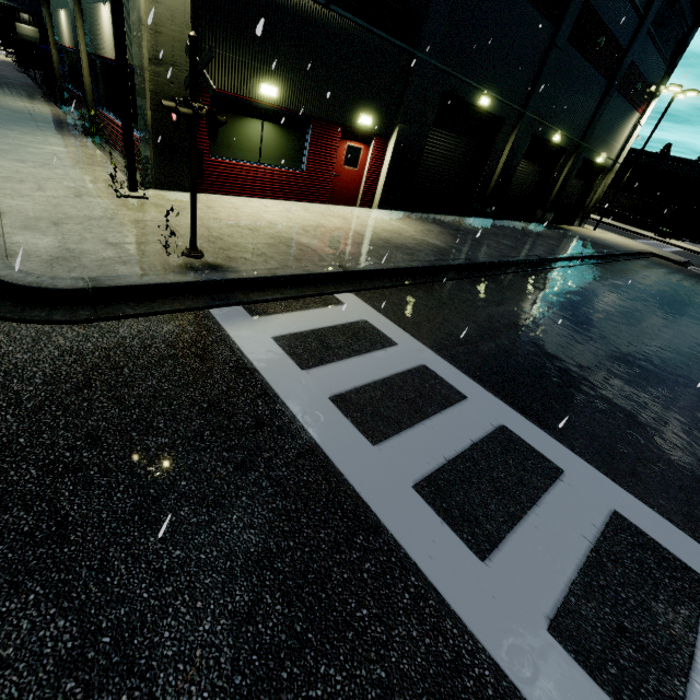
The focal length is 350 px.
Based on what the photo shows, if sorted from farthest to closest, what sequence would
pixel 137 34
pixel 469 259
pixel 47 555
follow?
pixel 469 259 > pixel 137 34 > pixel 47 555

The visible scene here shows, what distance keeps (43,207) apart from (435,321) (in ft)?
24.6

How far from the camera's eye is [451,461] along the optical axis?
12.6 ft

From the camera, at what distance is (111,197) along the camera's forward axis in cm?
761

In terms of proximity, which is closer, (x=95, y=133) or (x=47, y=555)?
(x=47, y=555)

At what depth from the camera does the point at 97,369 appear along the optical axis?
3.73 m

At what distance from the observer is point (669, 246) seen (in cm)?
3859

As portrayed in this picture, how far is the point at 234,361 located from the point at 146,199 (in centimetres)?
609

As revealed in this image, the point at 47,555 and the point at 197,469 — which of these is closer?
the point at 47,555

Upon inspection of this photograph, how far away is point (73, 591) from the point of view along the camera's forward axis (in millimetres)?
2158

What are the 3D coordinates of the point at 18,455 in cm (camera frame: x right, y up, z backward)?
(-263, -84, -277)

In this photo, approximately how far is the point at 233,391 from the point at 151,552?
1.78 m

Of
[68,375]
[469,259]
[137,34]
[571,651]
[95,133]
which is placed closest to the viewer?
[571,651]

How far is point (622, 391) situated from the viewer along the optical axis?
20.5 ft

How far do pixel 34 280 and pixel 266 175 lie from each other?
7896 mm

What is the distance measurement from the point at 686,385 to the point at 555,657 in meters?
7.28

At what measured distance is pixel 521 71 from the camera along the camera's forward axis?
15.1 m

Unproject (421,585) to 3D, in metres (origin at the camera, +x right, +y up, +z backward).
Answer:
(0.55, -1.80, -2.67)

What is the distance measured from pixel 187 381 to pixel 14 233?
4050mm

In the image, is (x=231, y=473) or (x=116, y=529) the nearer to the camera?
(x=116, y=529)

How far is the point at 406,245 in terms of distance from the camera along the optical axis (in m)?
10.2

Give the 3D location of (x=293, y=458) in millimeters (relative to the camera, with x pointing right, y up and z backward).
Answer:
(-541, -1046, -3363)

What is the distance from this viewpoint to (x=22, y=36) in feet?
187
